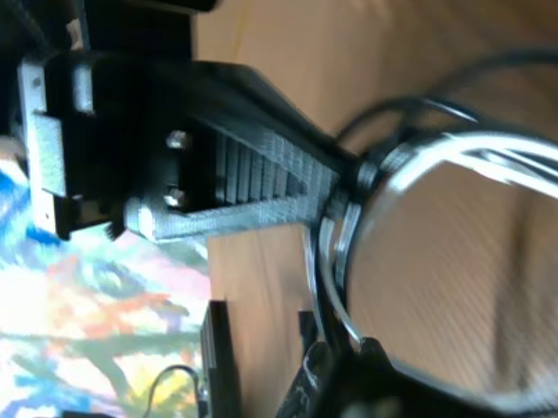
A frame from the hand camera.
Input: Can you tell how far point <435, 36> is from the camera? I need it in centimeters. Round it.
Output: The depth is 23 centimeters.
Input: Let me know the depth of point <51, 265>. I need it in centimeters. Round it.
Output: 97 centimeters or so.
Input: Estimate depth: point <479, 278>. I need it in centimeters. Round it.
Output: Its depth is about 17 centimeters.
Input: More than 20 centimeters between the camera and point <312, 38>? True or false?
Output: true
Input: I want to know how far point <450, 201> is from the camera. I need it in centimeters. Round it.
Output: Somewhere near 20 centimeters.
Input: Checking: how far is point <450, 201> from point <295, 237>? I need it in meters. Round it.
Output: My estimate is 0.20 meters.
